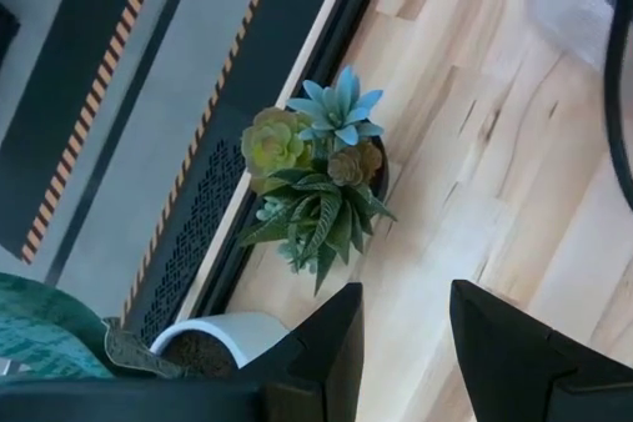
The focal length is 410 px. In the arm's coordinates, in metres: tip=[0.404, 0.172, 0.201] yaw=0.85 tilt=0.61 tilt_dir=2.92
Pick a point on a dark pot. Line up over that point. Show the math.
Dark pot: at (382, 176)
Spot straight below the gripper: (472, 301)
Error right in the picture ≈ -0.050 m
Error up in the picture ≈ 0.083 m
Picture right, in the arm's axes = (cos(yaw), sin(yaw)) = (cos(0.85), sin(0.85)) = (0.660, 0.751)
Picture up, in the arm's axes = (-sin(yaw), cos(yaw)) = (-0.751, 0.660)
Move = error right × picture right + error up × picture up = -0.050 × (0.660, 0.751) + 0.083 × (-0.751, 0.660) = (-0.095, 0.017) m
Goal = tip + move = (0.404, 0.172) + (-0.095, 0.017) = (0.309, 0.189) m
Length of the move = √((-0.095)² + 0.017²) = 0.097 m
Lined up before moving (within 0.02 m)? 0.097 ≥ 0.02, so no
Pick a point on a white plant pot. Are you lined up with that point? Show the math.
White plant pot: at (234, 340)
Spot straight below the gripper: (472, 301)
Error right in the picture ≈ -0.160 m
Error up in the picture ≈ -0.026 m
Picture right, in the arm's axes = (cos(yaw), sin(yaw)) = (cos(0.85), sin(0.85)) = (0.660, 0.751)
Picture up, in the arm's axes = (-sin(yaw), cos(yaw)) = (-0.751, 0.660)
Move = error right × picture right + error up × picture up = -0.160 × (0.660, 0.751) + (-0.026) × (-0.751, 0.660) = (-0.086, -0.137) m
Goal = tip + move = (0.404, 0.172) + (-0.086, -0.137) = (0.318, 0.035) m
Length of the move = √((-0.086)² + (-0.137)²) = 0.162 m
Lined up (within 0.02 m)? 0.162 ≥ 0.02, so no
